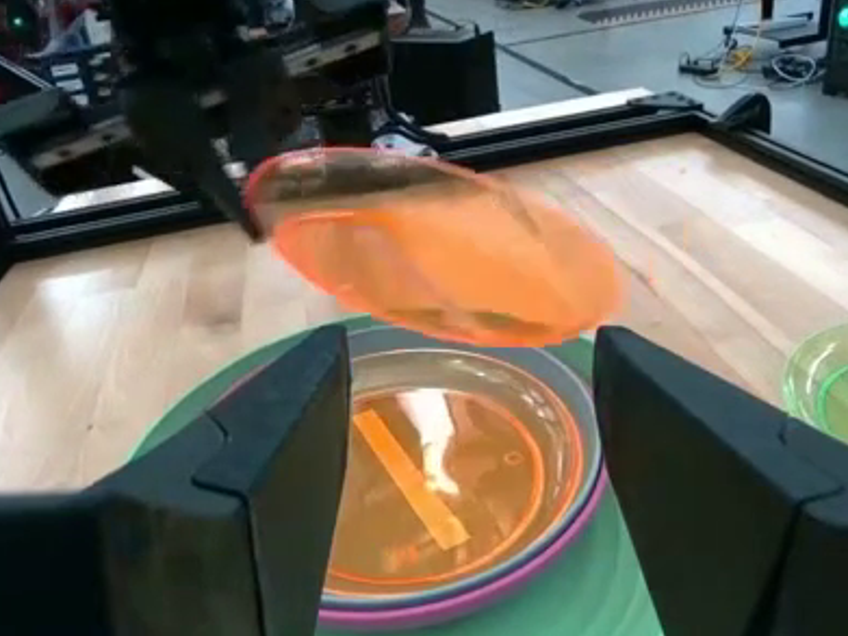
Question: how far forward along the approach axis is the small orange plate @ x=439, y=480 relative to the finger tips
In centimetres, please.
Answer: 16.1 centimetres.

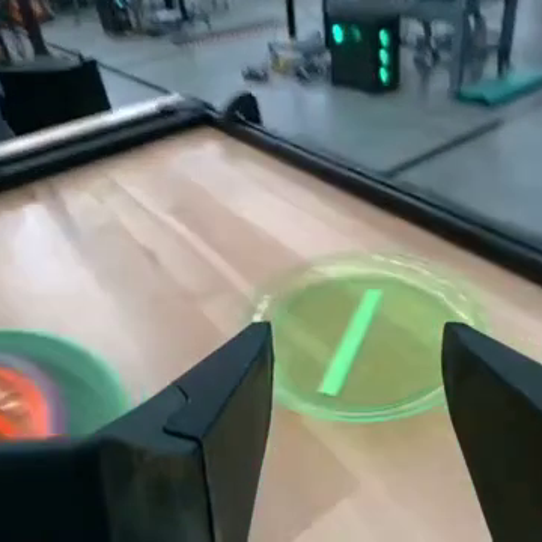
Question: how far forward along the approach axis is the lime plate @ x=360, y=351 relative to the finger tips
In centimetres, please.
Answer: 17.5 centimetres.

